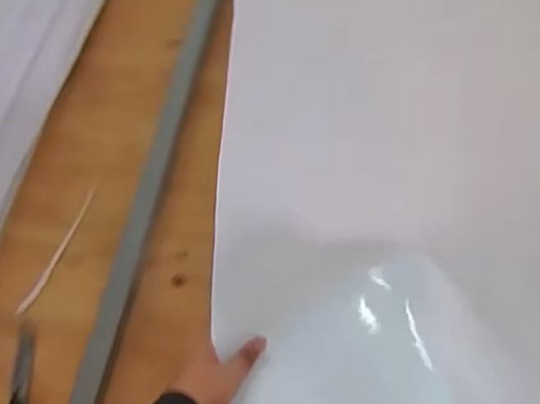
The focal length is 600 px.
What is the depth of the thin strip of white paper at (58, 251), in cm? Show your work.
Opposite edges: (95, 190), (17, 317)
True size ≈ 19.1 cm
Size in pixels = √((95 − 17)² + (317 − 190)²) = 149 px
Depth = focal length × true size / size in pixels = 600 × 19.1 / 149 = 76.9 cm
